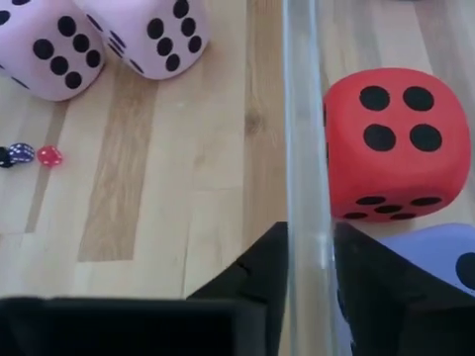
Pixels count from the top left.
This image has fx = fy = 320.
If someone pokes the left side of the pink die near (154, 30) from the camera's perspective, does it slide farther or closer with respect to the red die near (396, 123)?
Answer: closer
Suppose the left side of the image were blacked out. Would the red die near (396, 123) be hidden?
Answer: no
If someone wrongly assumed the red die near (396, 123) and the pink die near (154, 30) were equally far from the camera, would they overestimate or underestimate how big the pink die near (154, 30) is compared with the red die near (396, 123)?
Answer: underestimate
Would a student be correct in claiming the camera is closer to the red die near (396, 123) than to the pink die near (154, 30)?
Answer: yes
